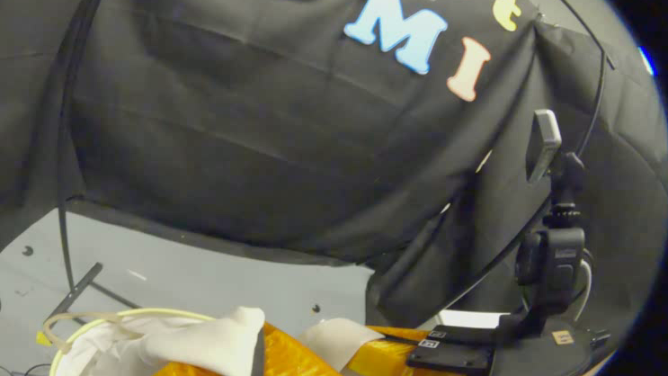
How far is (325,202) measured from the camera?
42.42 inches

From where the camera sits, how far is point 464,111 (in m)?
0.98

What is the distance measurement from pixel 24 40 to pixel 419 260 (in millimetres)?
1764

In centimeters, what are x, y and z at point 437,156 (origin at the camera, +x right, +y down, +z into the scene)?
(41.8, -13.6, 108.6)

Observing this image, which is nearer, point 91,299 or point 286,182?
point 91,299

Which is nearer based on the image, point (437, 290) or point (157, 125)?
point (157, 125)

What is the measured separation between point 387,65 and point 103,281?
1232mm

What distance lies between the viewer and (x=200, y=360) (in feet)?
0.27

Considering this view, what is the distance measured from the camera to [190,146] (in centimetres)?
82.7

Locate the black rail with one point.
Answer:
[84,24]

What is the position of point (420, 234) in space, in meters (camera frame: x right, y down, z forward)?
(0.390, 0.223, 1.216)

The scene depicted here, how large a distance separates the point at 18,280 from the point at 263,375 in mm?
1036

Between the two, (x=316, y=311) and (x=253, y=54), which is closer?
(x=253, y=54)

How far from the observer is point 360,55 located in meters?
0.82

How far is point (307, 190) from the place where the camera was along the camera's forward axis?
102.7 centimetres

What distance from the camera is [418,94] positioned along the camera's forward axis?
0.93m

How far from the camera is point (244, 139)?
0.87m

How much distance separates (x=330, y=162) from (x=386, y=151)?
20.7cm
